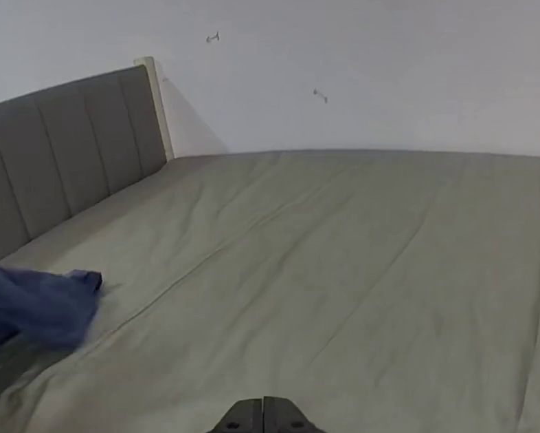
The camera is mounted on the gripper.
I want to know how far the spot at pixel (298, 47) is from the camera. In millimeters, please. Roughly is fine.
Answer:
1104 mm
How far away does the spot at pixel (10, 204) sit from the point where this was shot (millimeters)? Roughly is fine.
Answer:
827 mm
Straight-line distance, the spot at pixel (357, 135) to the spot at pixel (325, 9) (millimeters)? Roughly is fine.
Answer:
388 mm
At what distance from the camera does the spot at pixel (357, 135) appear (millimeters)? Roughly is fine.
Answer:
1150 mm
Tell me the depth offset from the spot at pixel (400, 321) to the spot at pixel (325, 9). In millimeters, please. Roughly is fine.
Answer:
586 mm
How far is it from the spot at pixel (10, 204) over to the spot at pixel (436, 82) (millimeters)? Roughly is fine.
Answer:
1165 mm
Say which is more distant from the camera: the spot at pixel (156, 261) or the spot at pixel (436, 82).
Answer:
the spot at pixel (436, 82)
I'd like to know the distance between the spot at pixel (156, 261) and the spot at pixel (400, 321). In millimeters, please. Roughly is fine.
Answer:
428 mm
